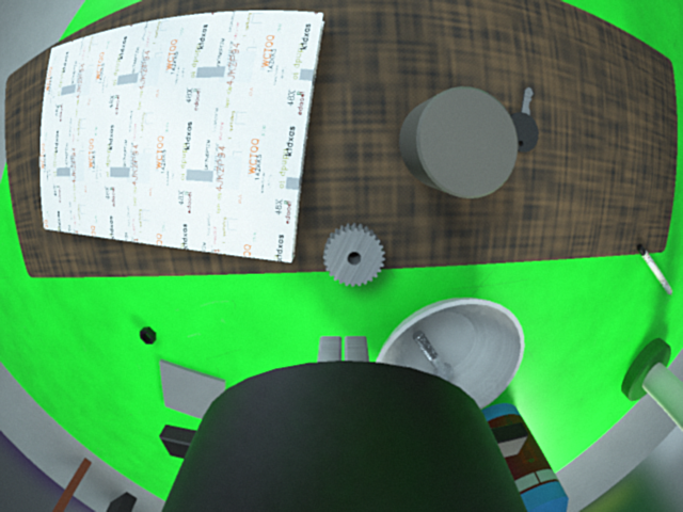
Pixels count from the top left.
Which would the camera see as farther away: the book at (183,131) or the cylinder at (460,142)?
book
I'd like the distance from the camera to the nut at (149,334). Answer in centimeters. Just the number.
20.2
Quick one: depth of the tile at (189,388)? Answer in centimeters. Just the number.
22.4
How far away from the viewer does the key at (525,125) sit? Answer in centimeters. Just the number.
16.1
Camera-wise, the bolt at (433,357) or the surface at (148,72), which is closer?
surface at (148,72)
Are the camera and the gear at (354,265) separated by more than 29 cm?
no
